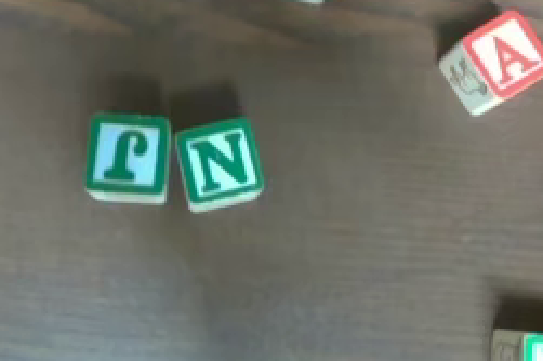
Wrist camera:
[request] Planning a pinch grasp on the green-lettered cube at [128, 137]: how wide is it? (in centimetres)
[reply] 3.0 centimetres
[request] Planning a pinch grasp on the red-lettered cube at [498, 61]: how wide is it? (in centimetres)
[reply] 3.9 centimetres
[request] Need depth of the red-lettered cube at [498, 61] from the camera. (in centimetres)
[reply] 28.5 centimetres
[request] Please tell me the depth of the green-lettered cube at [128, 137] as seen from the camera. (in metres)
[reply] 0.267 metres
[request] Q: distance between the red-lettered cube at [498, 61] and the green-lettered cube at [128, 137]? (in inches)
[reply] 5.9 inches
